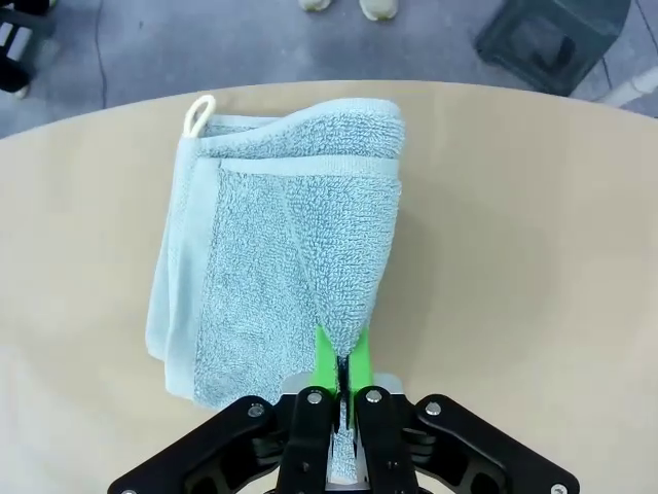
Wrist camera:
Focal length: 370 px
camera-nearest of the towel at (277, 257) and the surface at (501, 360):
the towel at (277, 257)
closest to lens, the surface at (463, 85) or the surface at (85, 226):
the surface at (463, 85)
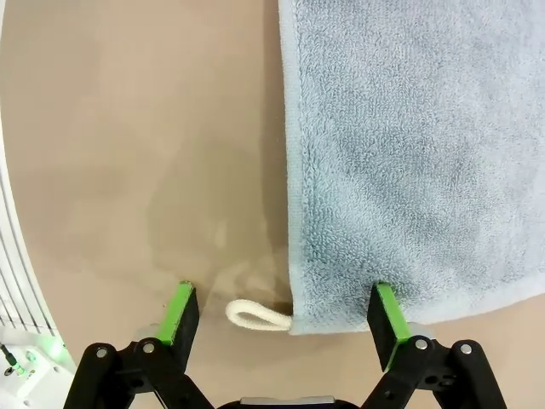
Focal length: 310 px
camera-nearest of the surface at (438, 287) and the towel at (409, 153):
the towel at (409, 153)
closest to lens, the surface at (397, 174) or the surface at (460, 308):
the surface at (397, 174)
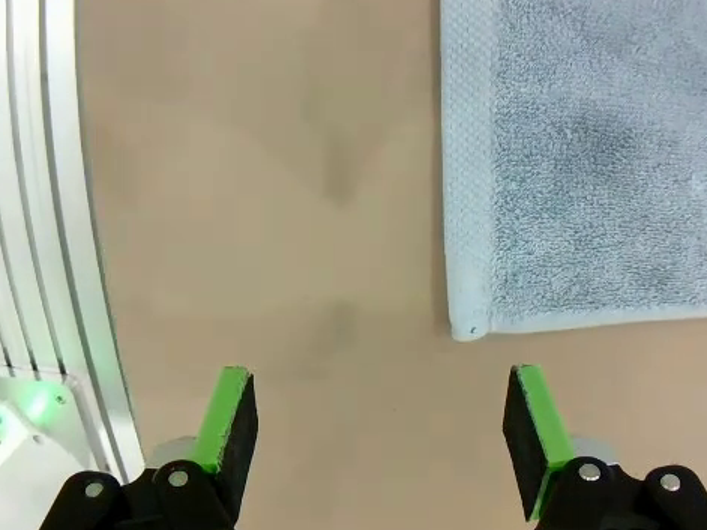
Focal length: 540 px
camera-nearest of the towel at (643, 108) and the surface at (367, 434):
the towel at (643, 108)
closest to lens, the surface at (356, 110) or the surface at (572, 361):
the surface at (356, 110)
